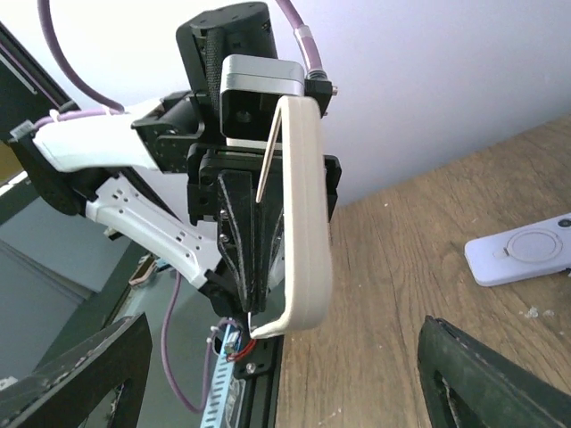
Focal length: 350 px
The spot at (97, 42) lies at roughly 64.2 cm from the camera.
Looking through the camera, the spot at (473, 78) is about 62.6 cm away.
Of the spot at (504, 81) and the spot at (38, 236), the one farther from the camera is the spot at (38, 236).
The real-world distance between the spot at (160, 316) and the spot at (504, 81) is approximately 84.9 cm.
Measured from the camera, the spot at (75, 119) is 41.2 cm away.
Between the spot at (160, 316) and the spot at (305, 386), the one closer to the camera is the spot at (305, 386).
